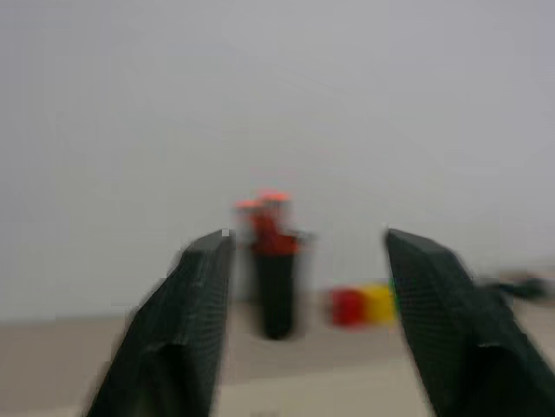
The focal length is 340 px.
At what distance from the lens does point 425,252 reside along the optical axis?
0.077 meters

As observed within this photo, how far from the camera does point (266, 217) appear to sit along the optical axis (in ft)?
1.422

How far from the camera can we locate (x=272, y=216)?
16.96 inches

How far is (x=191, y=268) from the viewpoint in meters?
0.074

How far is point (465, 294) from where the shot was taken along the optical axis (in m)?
0.066

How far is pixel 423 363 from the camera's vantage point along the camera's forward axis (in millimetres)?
77

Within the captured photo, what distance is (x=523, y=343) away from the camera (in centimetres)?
6.0

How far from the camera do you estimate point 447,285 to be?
6.8cm
